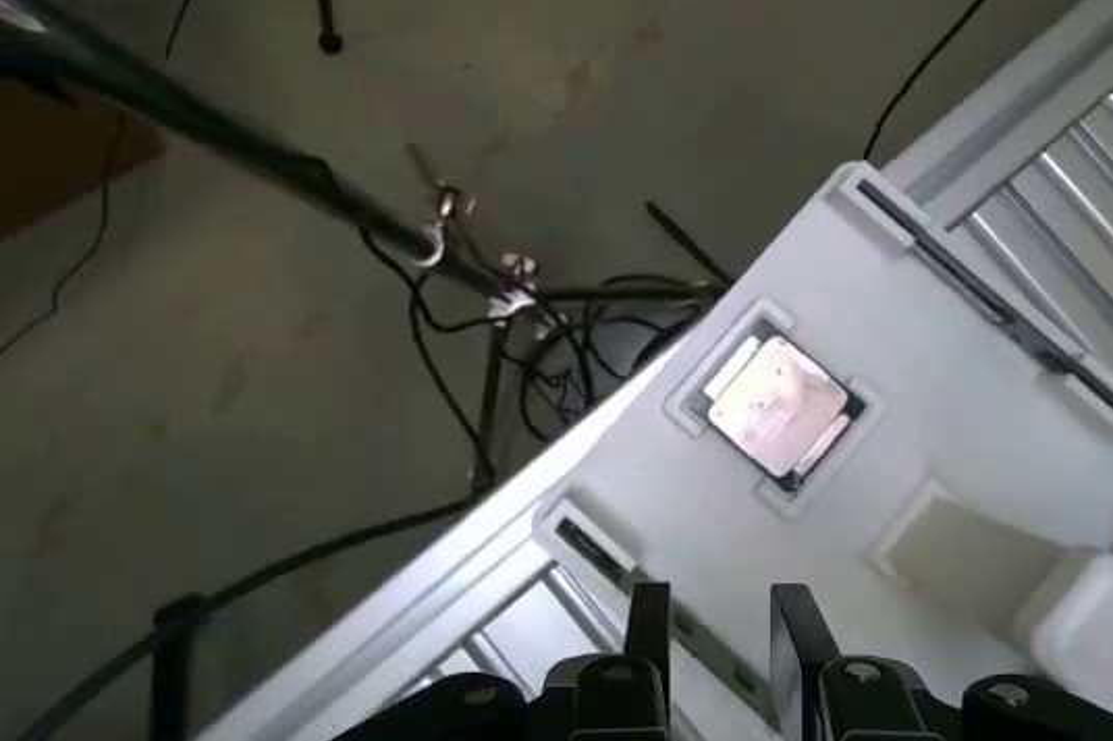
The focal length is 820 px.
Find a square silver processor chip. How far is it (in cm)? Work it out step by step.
Pixel: (781, 407)
Edges: (725, 361), (827, 447)
Span in pixels = √((827 − 725)² + (447 − 361)²) = 133 px
True span ≈ 5.0 cm
Distance = focal length × true span ÷ span in pixels = 820 × 5.0 ÷ 133 = 30.8 cm
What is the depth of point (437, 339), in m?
1.198
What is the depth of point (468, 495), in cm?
114.1
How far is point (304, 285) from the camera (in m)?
1.217
